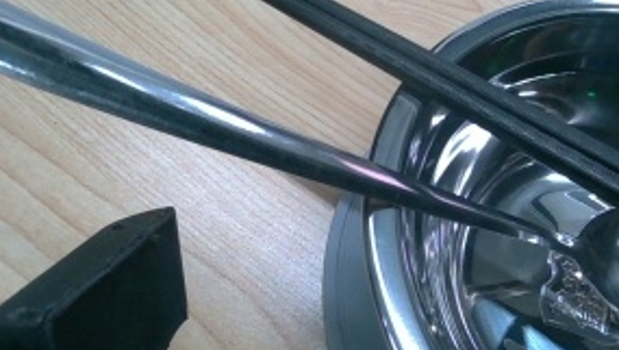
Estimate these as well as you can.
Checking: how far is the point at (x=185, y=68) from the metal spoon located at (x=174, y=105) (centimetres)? 11.8
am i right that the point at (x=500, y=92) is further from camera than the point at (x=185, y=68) No.
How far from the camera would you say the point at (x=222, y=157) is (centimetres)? 16.0
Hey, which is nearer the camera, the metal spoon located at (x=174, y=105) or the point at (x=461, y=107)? metal spoon located at (x=174, y=105)
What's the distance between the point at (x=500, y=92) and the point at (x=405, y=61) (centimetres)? 2.6
